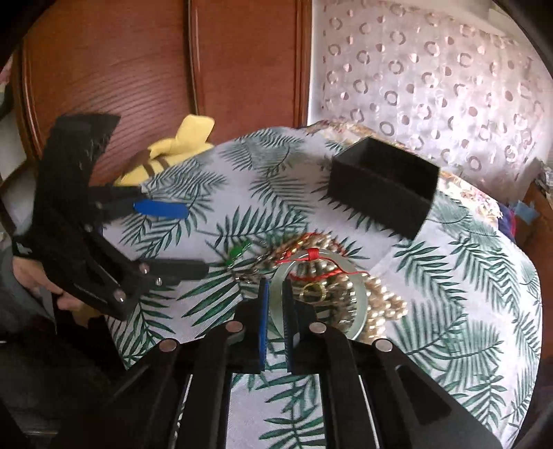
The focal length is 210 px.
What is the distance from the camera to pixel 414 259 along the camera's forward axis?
19.5 centimetres

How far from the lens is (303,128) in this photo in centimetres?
122.1

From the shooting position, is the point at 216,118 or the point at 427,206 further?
the point at 216,118

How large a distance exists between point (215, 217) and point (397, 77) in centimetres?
207.5

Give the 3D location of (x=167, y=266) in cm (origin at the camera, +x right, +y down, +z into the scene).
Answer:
(-7.1, 2.2, 12.7)

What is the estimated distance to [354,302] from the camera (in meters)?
0.143

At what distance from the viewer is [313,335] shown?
75mm

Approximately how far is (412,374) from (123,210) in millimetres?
232

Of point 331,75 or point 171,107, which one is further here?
point 331,75

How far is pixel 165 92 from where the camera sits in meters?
0.635

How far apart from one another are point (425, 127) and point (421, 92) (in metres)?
0.337

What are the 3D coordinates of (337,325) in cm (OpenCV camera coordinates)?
(4.6, 6.8, 14.3)

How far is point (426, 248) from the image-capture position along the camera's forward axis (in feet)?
0.669

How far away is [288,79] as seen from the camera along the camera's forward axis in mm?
1041

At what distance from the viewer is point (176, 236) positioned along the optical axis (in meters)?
0.227

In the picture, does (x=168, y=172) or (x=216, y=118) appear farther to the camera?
(x=216, y=118)

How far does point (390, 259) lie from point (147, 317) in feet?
0.800
